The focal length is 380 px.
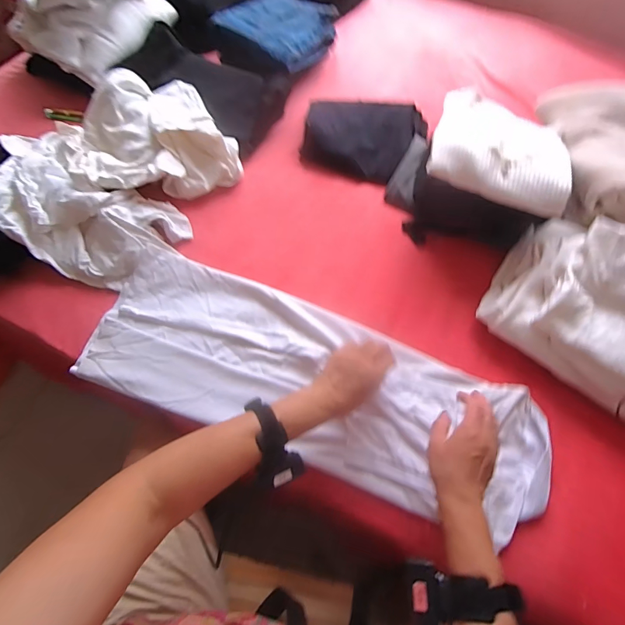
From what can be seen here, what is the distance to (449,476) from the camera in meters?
0.442

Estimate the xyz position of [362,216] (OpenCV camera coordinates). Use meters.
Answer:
(0.099, -0.189, 0.751)

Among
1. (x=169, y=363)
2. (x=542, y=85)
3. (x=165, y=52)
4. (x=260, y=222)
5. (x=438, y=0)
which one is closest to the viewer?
(x=169, y=363)

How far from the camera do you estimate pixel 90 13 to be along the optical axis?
76.7 centimetres

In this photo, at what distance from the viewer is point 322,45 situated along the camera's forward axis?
901 millimetres

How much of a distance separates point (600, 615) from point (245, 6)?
1.313 m

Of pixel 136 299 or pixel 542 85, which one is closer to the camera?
pixel 136 299

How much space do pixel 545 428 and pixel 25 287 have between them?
858 millimetres

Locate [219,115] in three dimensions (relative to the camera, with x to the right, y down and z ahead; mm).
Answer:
(-194, -414, 799)

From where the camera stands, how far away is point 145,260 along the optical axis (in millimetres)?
668

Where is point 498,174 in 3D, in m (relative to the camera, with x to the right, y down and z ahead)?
(0.298, -0.221, 0.610)

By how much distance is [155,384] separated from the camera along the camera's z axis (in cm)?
59.1

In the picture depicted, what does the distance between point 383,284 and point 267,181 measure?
325 mm

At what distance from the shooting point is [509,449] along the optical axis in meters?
0.581

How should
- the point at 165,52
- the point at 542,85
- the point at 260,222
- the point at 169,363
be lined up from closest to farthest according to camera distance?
1. the point at 169,363
2. the point at 260,222
3. the point at 165,52
4. the point at 542,85

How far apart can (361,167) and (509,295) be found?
1.256 feet

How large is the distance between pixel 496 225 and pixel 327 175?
34.5 centimetres

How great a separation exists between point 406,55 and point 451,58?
12.0 centimetres

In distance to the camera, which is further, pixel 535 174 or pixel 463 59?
pixel 463 59

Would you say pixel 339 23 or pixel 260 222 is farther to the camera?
pixel 339 23

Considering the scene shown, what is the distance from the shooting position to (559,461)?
1.859ft

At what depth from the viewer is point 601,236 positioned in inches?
23.34

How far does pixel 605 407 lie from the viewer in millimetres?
602
